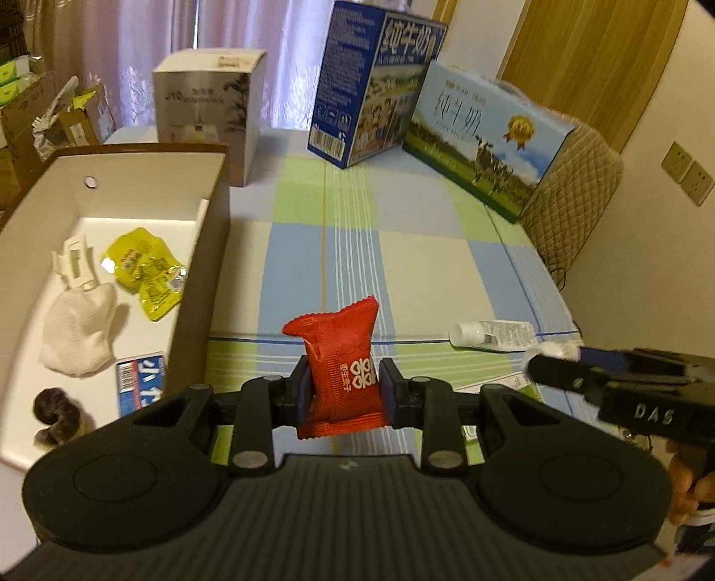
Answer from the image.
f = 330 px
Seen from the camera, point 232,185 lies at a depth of 450 millimetres.
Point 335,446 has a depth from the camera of 266 millimetres.
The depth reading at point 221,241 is 339 millimetres.
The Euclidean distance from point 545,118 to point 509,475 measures 557 millimetres.
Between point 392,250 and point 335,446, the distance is 261 millimetres.
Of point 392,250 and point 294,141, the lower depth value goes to point 392,250.
